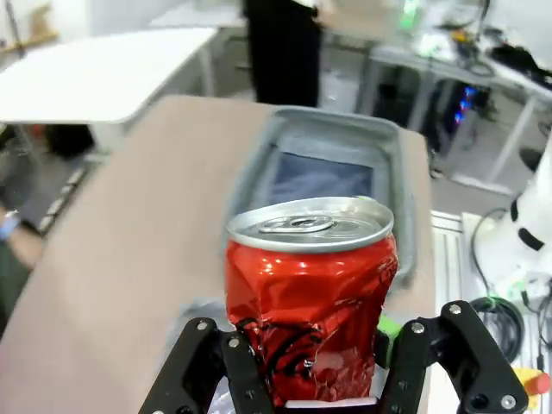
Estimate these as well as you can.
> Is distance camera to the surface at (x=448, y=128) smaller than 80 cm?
no
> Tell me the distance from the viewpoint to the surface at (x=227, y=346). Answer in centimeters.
about 10.3 cm
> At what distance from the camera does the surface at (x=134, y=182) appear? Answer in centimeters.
about 50.6 cm
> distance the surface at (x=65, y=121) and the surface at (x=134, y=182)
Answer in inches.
about 15.7 in
